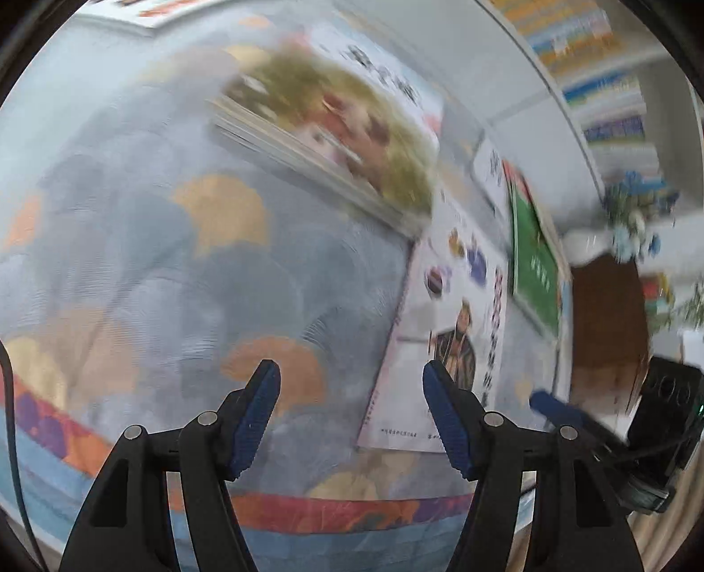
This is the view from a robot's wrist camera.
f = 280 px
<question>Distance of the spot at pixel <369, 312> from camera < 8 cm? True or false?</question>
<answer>false</answer>
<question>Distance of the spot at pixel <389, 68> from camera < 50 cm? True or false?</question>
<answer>true</answer>
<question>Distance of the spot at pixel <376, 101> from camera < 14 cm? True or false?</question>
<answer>false</answer>
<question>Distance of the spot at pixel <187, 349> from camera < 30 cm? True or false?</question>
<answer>true</answer>
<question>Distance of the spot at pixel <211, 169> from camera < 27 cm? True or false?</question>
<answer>true</answer>
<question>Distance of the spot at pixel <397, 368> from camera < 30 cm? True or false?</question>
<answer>true</answer>
